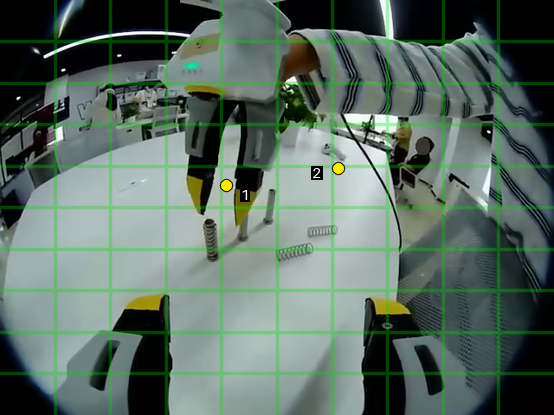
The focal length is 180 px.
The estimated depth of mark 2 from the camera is 25 in.
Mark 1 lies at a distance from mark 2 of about 17 in.
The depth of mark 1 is 16 in.
